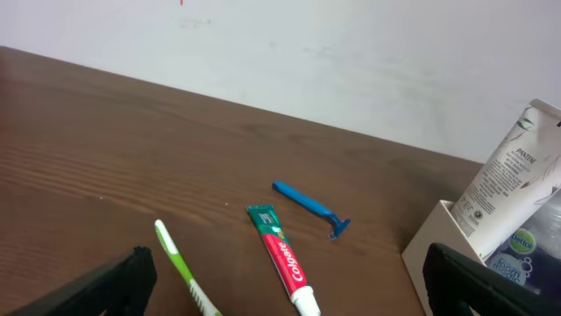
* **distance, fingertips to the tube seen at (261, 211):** 24.2cm
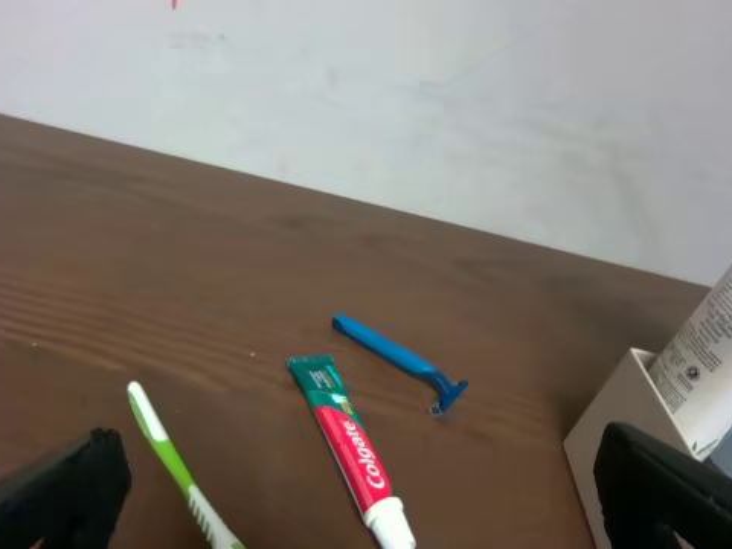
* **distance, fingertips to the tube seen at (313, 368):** 24.2cm
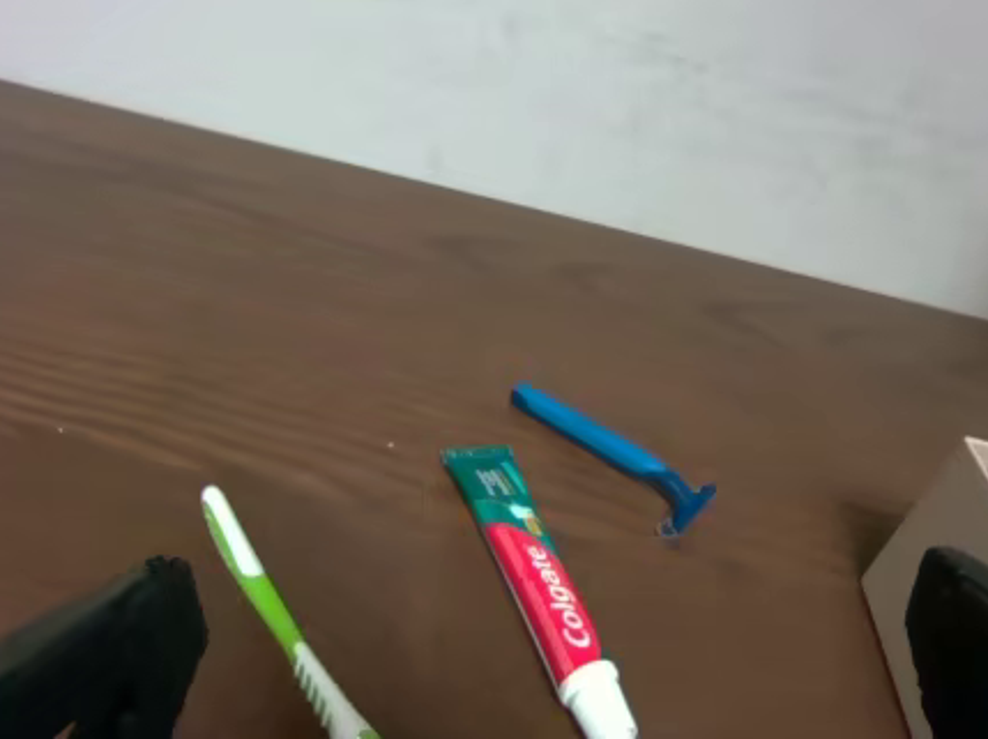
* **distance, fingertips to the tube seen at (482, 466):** 24.2cm
